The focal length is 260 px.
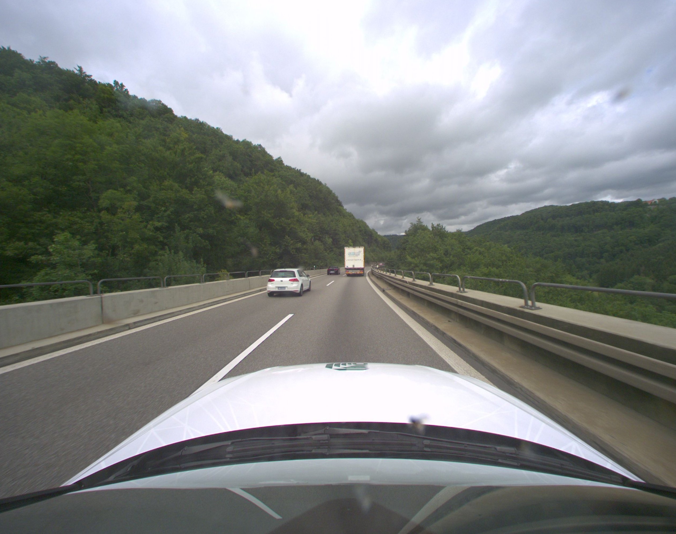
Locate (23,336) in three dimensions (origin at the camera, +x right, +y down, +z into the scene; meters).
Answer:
(-5.94, 1.28, 5.03)

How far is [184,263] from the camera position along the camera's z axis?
72.0 feet

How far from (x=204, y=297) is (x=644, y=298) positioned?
66131mm

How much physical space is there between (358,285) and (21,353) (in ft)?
54.3

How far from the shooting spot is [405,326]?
6446mm

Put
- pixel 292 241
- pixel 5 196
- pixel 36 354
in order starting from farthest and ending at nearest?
pixel 292 241
pixel 5 196
pixel 36 354

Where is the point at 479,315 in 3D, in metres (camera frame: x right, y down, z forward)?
(2.72, 0.92, 4.90)

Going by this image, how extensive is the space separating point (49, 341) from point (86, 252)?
16.9 meters

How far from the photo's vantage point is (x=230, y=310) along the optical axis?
29.7 feet

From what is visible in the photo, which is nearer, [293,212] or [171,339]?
[171,339]

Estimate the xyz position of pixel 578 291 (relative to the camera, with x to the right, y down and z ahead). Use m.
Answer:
(43.74, 4.44, 46.02)

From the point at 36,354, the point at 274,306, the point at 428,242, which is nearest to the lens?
the point at 36,354

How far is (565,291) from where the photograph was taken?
44.1 meters

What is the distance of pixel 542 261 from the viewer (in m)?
64.8

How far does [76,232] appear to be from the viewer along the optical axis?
2156 cm

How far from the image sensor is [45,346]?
4.84 metres

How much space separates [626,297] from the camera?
44934mm

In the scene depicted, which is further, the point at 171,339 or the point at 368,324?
the point at 368,324

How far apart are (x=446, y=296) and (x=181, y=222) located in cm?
2912

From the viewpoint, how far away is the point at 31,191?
877 inches

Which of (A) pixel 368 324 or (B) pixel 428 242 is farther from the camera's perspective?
(B) pixel 428 242

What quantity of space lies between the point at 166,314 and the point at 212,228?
24.7m

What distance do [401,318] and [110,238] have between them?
28.7 meters
